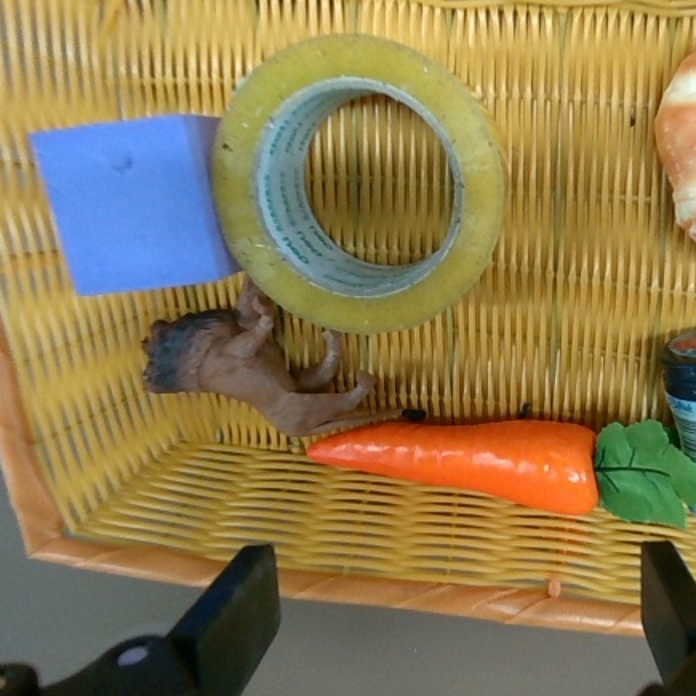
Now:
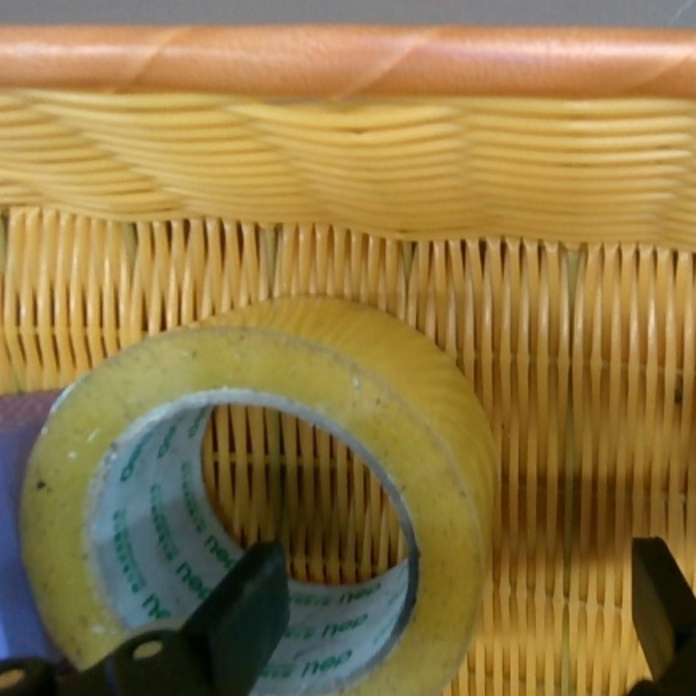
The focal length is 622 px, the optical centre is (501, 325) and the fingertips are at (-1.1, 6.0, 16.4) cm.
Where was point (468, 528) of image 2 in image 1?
[493, 169]
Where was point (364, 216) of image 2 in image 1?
out of view
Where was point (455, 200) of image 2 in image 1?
out of view
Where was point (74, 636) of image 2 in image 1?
[244, 251]
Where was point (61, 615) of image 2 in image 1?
[236, 236]
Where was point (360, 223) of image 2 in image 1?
out of view
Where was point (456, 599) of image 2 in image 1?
[486, 216]
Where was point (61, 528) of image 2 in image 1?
[237, 176]
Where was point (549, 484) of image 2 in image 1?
[544, 189]
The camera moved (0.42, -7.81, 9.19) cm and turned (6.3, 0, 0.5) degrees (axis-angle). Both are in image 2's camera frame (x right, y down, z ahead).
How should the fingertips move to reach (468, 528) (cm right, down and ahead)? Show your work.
In image 1: (493, 169)
Lens distortion: small
Corrected for the turn = (493, 169) rotated by (-6.3, 0, -0.5) degrees = (492, 240)
Disparity in y = 240 - 528 = -288 px
Pixels from centre = 240 - 325 = -85 px
Depth = (focal length × move down - pixels from centre × move ahead) / disparity = (622 × (-7.81) - (-85) × 9.19) / (-288) = (-4857.82 - (-781.15)) / (-288) = -4076.67 / (-288) = 14.2 cm
Right of the camera = (x - centre x) × depth / focal length = (468 - 501) × 14.2 / 622 = -0.8 cm
Down from the camera = (y - centre y) × depth / focal length = (528 - 325) × 14.2 / 622 = 4.6 cm
From the fingertips = (right, down, depth) - fingertips = (-0.8, 4.6, 14.2) - (-1.1, 6.0, 16.4) = (0.3, -1.4, -2.2) cm
Between the fingers? maybe
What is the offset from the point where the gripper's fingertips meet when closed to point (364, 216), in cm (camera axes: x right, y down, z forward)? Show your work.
In image 1: out of view, so can't triangulate
Depth ≈ 16.4 cm
Right of the camera = (x - centre x) × depth / focal length = (364 - 501) × 16.4 / 622 = -3.6 cm
Down from the camera = (y - centre y) × depth / focal length = (216 - 325) × 16.4 / 622 = -2.9 cm
From the fingertips = (right, down, depth) - fingertips = (-3.6, -2.9, 16.4) - (-1.1, 6.0, 16.4) = (-2.5, -8.9, 0.0) cm
Between the fingers? no
